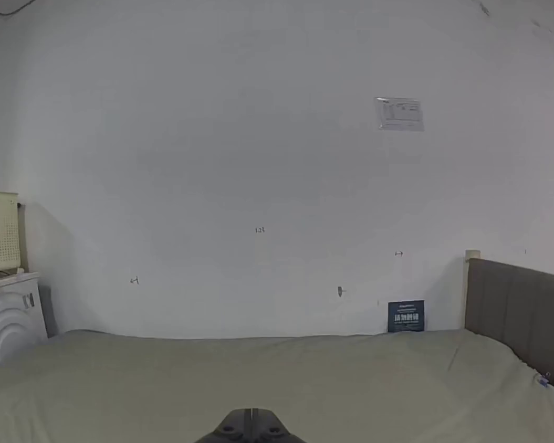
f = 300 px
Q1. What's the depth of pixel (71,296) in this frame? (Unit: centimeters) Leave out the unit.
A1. 137.7

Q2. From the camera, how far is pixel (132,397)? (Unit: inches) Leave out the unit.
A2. 26.4

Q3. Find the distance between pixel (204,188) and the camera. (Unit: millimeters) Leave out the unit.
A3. 1332

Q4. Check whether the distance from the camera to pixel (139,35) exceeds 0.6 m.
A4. Yes.

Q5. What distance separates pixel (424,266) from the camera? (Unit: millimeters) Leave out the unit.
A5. 1237

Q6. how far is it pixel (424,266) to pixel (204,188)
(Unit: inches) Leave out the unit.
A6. 41.3

